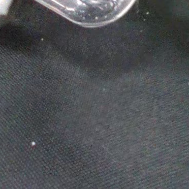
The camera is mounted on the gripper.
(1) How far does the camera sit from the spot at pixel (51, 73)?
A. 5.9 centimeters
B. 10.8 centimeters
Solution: B.
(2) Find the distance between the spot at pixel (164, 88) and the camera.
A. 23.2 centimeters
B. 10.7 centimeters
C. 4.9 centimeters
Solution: B.
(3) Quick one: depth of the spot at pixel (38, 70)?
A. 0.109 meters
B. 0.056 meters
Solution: A.
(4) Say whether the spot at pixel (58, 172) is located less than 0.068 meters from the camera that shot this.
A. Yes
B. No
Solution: B.
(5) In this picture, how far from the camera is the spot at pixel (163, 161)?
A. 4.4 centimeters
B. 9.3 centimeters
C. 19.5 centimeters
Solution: B.
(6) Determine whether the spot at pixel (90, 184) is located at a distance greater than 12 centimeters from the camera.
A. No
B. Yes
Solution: A.
